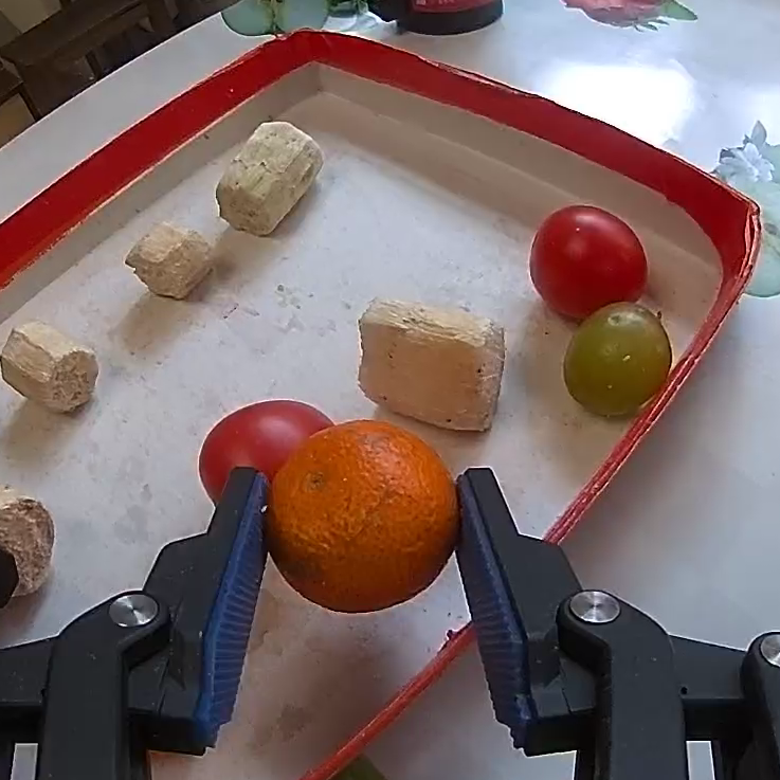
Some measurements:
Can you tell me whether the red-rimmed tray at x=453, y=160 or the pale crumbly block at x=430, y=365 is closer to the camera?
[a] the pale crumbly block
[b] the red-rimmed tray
a
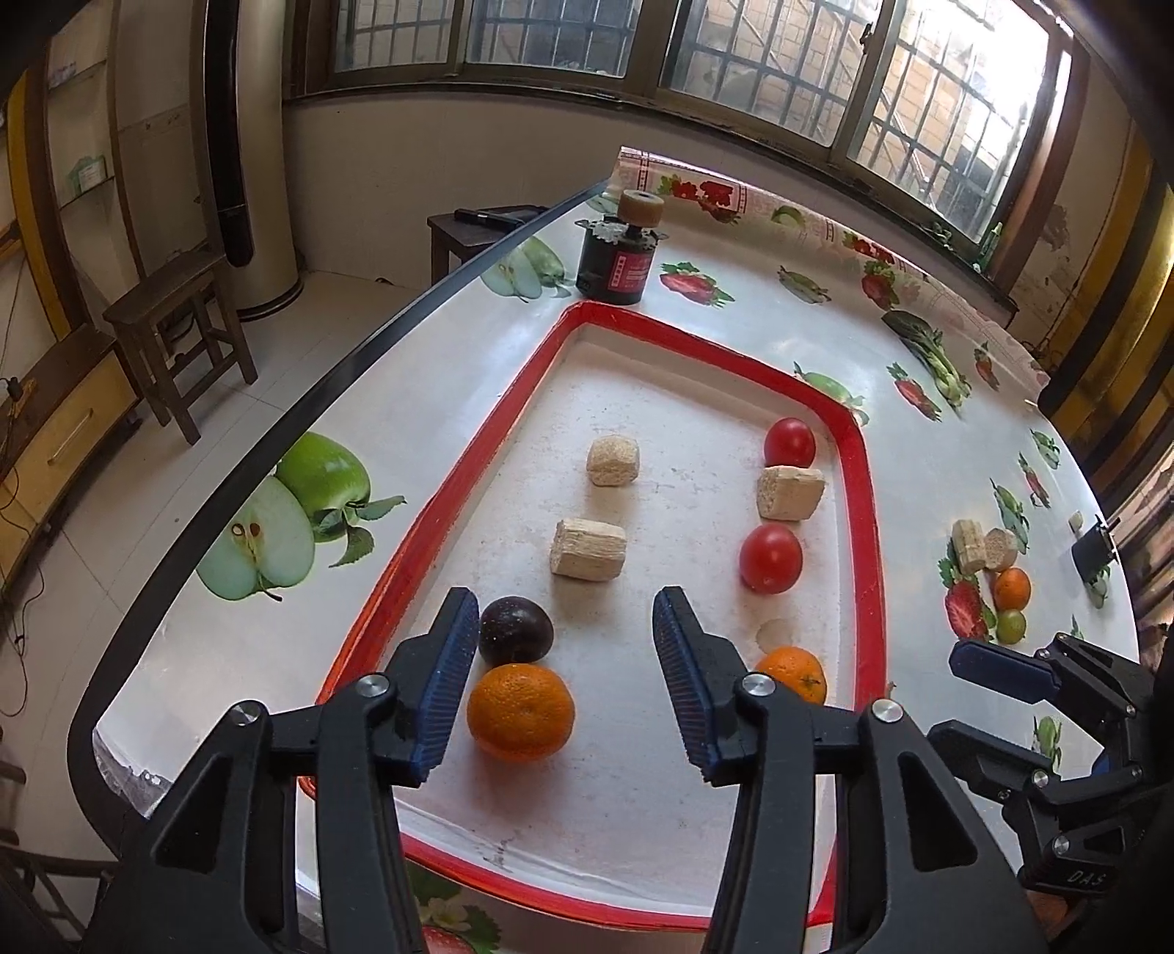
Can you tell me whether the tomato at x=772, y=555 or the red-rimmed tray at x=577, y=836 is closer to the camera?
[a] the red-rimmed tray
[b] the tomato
a
